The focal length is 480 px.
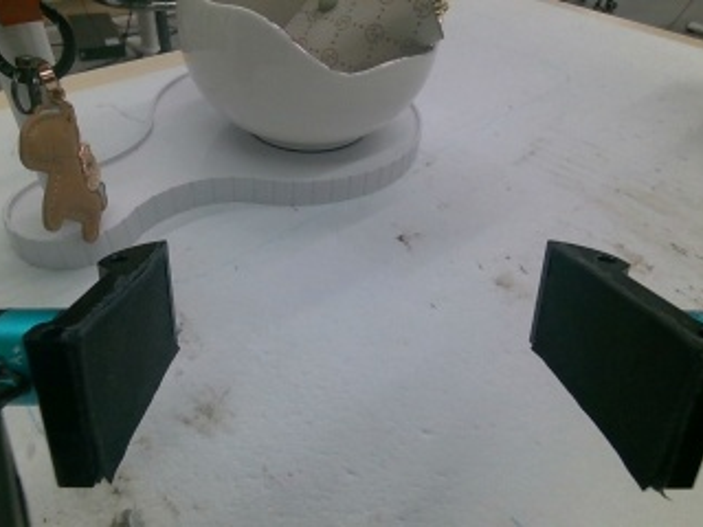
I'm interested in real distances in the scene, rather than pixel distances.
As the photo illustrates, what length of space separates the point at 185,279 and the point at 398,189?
13.1cm

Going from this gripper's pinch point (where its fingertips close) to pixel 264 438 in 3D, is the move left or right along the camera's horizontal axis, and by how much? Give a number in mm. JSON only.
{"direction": "left", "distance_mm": 29}

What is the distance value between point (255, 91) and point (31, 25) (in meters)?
0.094

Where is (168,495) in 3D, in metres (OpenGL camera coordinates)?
(-0.056, -0.070, -0.140)

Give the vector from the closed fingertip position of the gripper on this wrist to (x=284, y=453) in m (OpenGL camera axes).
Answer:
(-0.022, -0.055, -0.041)

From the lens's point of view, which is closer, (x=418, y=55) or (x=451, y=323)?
(x=451, y=323)

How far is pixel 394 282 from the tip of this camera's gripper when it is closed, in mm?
106

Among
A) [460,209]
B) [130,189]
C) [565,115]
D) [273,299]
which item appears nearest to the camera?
[273,299]

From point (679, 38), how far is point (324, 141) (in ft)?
1.779

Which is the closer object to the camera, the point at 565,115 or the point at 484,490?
the point at 484,490

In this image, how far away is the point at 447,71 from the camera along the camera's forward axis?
41.4 cm

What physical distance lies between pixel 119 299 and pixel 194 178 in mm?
173

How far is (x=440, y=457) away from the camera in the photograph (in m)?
0.161

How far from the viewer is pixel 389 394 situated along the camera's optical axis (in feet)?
0.578

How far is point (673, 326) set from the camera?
72mm

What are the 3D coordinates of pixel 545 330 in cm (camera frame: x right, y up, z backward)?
(4.0, -1.4, -10.3)

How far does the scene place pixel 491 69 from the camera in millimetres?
431

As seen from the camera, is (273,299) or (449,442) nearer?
(449,442)

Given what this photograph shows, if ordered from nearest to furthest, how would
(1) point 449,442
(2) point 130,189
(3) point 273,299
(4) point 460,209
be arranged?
1. (1) point 449,442
2. (3) point 273,299
3. (2) point 130,189
4. (4) point 460,209

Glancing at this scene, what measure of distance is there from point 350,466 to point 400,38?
0.737 ft

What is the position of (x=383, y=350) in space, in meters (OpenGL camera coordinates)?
(0.012, -0.034, -0.191)

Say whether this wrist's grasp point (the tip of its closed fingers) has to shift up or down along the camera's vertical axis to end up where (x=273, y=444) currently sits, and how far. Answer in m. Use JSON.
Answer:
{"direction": "down", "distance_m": 0.053}

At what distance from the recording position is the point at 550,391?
18.6cm

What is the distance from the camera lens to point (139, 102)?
1.031ft

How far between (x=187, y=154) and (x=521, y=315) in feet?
0.608

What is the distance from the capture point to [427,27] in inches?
9.85

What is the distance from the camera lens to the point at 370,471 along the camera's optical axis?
15.4 centimetres
